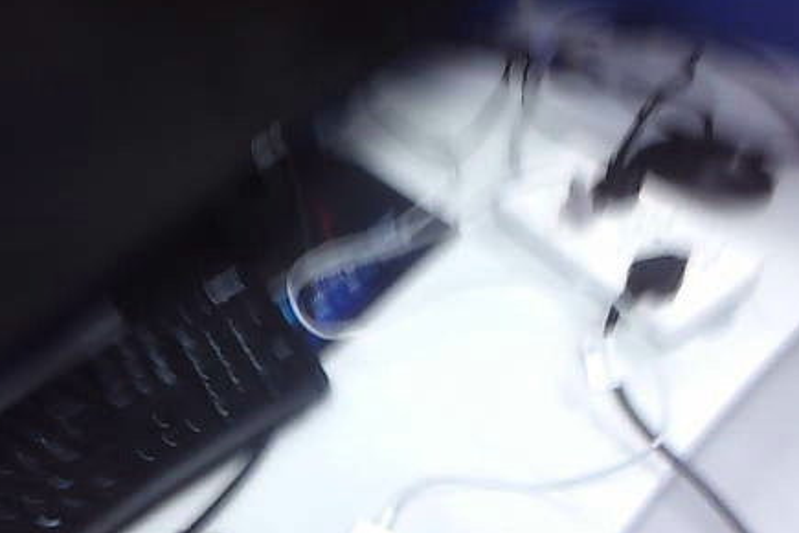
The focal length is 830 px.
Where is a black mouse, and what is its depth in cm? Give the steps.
Pixel: (711, 168)
Endpoints: (697, 194), (714, 136)
Span in pixels = sqrt((714 - 697)^2 + (194 - 136)^2) = 60 px
Actual span: about 5.0 cm
Depth = focal length * actual span / span in pixels = 830 * 5.0 / 60 = 69.2 cm
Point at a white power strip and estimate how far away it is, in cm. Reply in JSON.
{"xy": [597, 245], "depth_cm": 62.8}
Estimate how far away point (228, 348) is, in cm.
63.0
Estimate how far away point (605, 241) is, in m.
0.63
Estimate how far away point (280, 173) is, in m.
0.67
